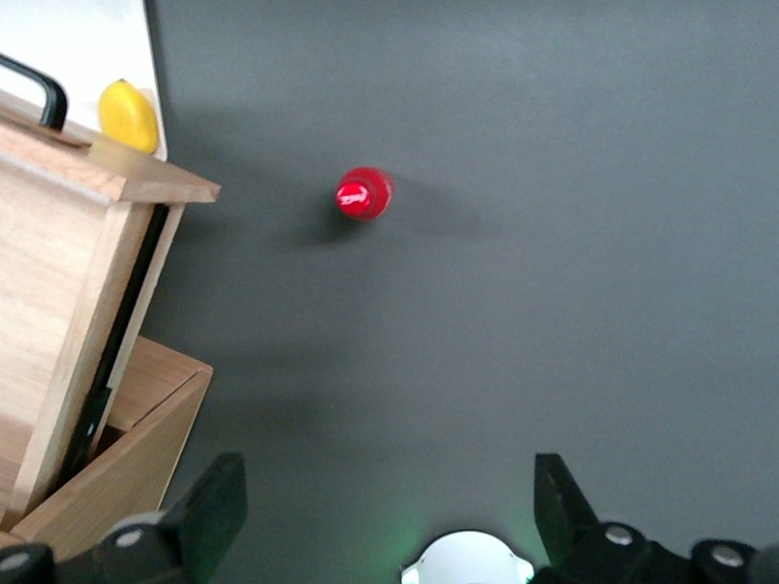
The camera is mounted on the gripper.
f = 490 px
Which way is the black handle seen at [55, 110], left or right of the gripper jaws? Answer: left
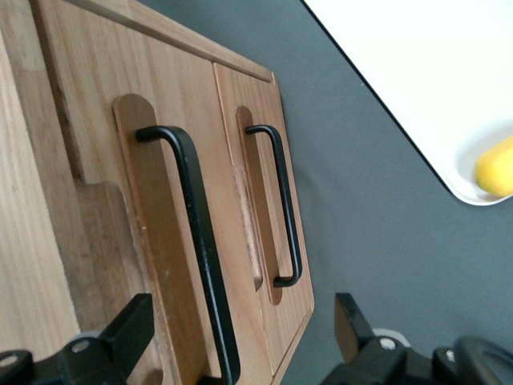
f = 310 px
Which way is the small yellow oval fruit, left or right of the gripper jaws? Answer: right
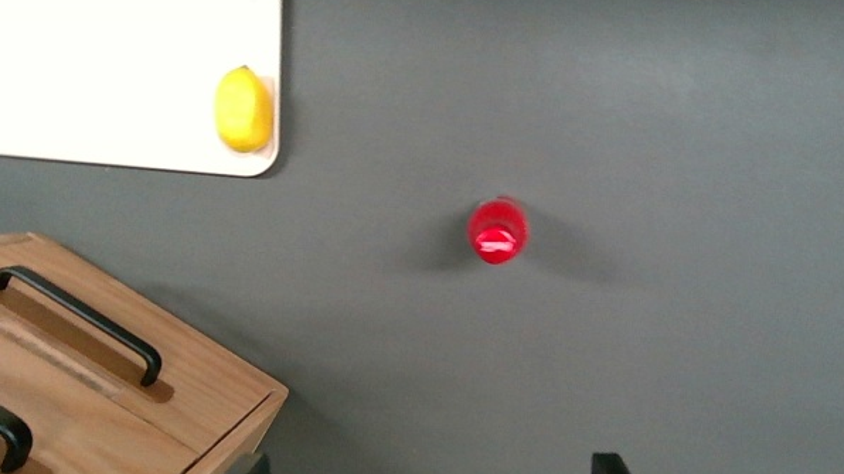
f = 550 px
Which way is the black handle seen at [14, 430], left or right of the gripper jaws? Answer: left
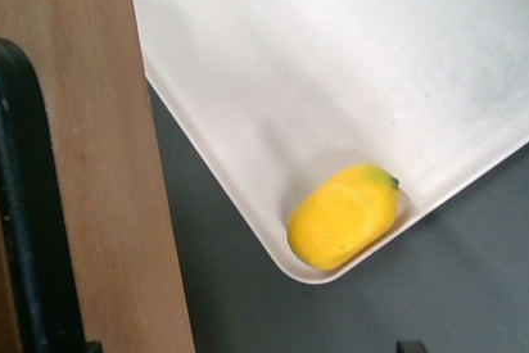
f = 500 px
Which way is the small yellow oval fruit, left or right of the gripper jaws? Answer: right
